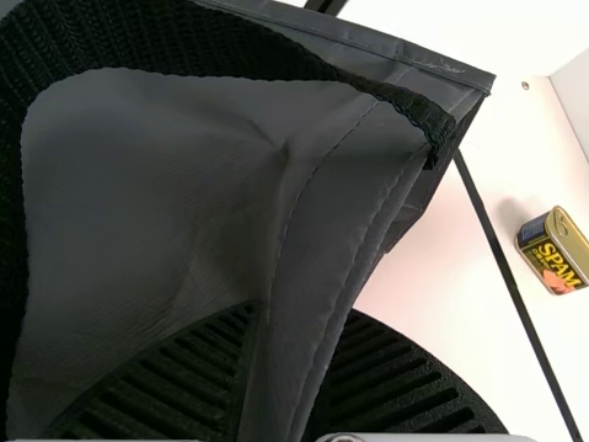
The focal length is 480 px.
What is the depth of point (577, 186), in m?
0.67
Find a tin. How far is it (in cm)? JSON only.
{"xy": [550, 240], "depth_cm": 52.1}
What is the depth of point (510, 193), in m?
0.58
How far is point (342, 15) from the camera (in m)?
0.44
